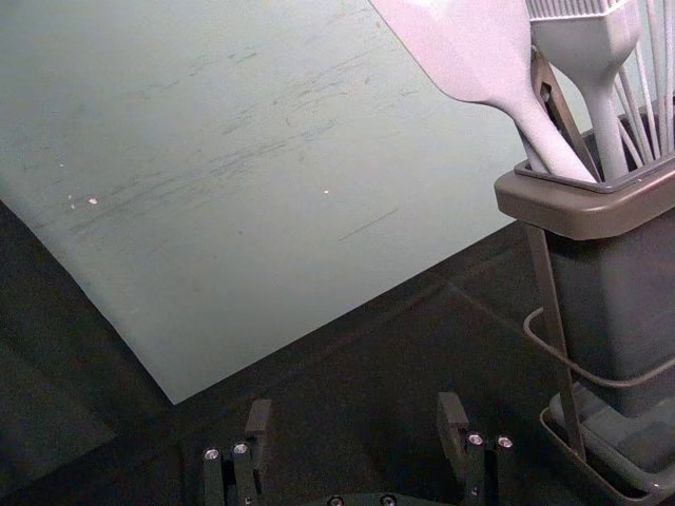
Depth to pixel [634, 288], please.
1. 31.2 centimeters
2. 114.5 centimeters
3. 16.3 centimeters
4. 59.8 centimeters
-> 3
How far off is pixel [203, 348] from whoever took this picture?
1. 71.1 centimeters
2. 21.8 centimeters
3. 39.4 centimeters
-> 1
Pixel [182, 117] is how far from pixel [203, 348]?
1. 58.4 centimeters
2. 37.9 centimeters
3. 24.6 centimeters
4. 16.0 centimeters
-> 2
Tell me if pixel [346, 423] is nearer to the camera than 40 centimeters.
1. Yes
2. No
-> 1
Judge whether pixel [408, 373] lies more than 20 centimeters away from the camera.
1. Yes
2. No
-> 1
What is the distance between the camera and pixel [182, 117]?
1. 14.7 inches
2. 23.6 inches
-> 2
